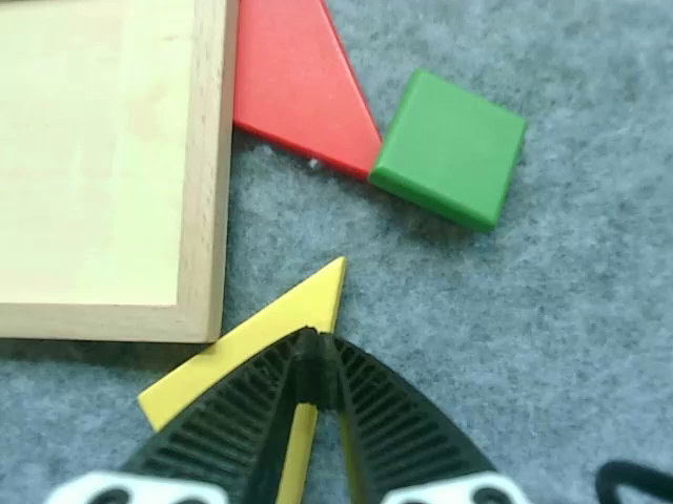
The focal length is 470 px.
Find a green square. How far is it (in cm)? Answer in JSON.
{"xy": [451, 147], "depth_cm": 12.5}
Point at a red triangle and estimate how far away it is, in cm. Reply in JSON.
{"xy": [289, 85], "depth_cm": 14.1}
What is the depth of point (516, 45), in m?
0.140
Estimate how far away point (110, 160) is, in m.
0.140
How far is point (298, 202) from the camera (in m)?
0.140
